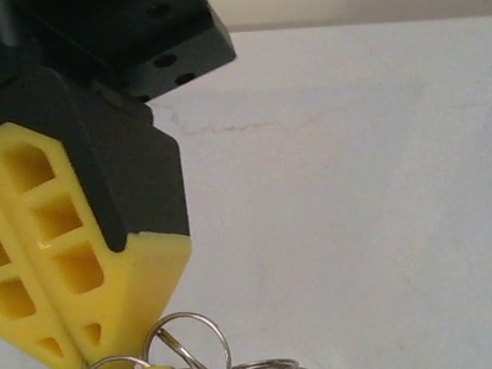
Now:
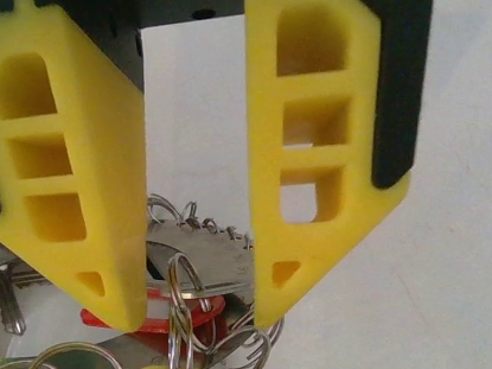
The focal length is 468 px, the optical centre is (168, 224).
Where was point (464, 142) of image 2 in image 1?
[404, 257]
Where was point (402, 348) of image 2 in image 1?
out of view
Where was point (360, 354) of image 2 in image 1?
out of view
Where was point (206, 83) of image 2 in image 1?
hidden
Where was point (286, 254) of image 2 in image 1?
out of view
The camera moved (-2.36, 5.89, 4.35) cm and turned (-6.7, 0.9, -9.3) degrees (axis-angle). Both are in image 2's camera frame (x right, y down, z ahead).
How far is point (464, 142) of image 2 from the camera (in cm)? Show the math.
In image 1: (404, 257)
Lens distortion: small
With the camera's turn undone = (404, 257) rotated by (6.7, -0.9, 9.3) degrees = (390, 239)
Disparity in y = 239 - 142 = 97 px
Pixels from centre = 239 - 224 = 15 px
Depth = (focal length · move down - pixels from centre · move ahead) / disparity = (468 · 5.89 - 15 · 4.35) / 97 = (2756.52 - 65.25) / 97 = 2691.27 / 97 = 27.7 cm
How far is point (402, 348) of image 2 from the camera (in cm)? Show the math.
In image 1: out of view, so can't triangulate
Depth ≈ 19.4 cm
